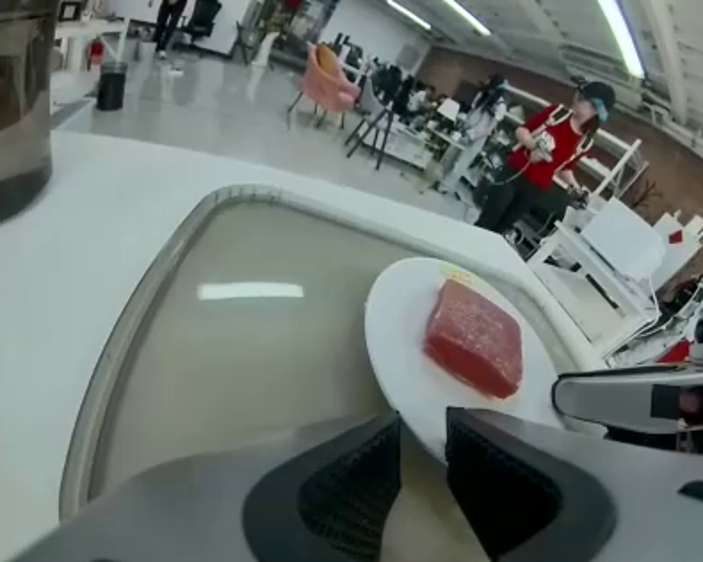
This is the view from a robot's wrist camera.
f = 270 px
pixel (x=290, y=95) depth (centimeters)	381
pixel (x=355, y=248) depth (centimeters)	22
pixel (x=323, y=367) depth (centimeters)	14
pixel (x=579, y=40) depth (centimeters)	192
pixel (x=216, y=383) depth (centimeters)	11
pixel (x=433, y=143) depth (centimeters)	318
